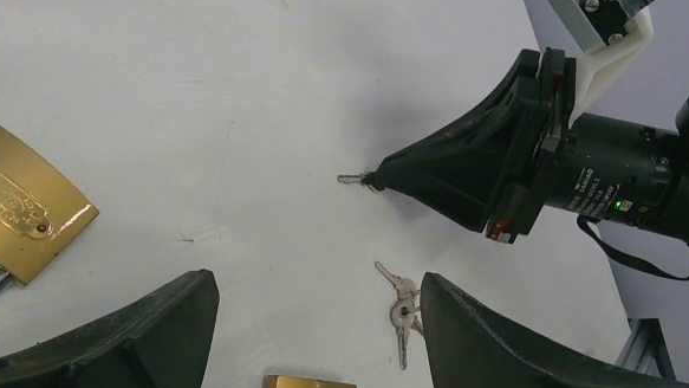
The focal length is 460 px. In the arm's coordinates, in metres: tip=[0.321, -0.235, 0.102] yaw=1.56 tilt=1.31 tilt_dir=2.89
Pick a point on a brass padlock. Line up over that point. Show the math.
Brass padlock: pixel (14, 211)
Going straight down, the gripper lands at: (186, 310)
Gap right in the picture ≈ -0.077 m
Gap up in the picture ≈ 0.025 m
Picture right, in the arm's axes = (cos(yaw), sin(yaw)) = (cos(1.56), sin(1.56)) = (0.011, 1.000)
Picture up, in the arm's axes = (-sin(yaw), cos(yaw)) = (-1.000, 0.011)
Move = gap right × picture right + gap up × picture up = -0.077 × (0.011, 1.000) + 0.025 × (-1.000, 0.011) = (-0.026, -0.077) m
Goal = tip + move = (0.321, -0.235) + (-0.026, -0.077) = (0.295, -0.312) m
Length of the move = √((-0.026)² + (-0.077)²) = 0.081 m
Lined up to begin with (within 0.02 m)? 0.081 ≥ 0.02, so no
